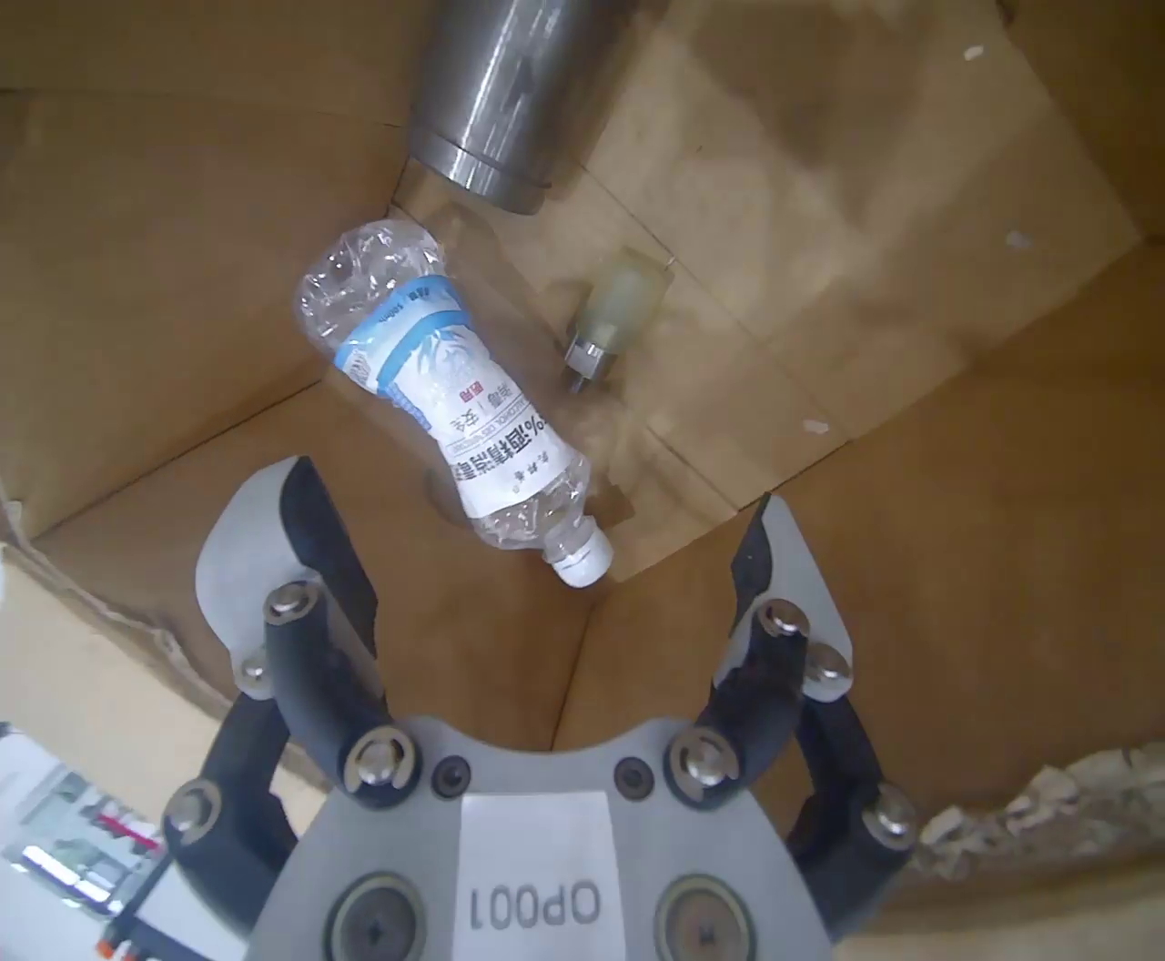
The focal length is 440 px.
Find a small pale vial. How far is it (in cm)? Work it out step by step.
Location: (621, 304)
Edge pixels: (573, 388), (647, 256)
Size in pixels = sqrt((647 - 573)**2 + (388 - 256)**2) = 151 px
Real size ~ 6.4 cm
Depth = focal length * real size / size in pixels = 440 * 6.4 / 151 = 18.6 cm
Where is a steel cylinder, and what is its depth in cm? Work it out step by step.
Location: (509, 93)
Edge pixels: (429, 40), (575, 108)
Size in pixels = sqrt((575 - 429)**2 + (108 - 40)**2) = 161 px
Real size ~ 4.7 cm
Depth = focal length * real size / size in pixels = 440 * 4.7 / 161 = 12.8 cm
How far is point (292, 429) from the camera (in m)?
0.223
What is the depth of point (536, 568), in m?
0.282
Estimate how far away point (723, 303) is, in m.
0.176
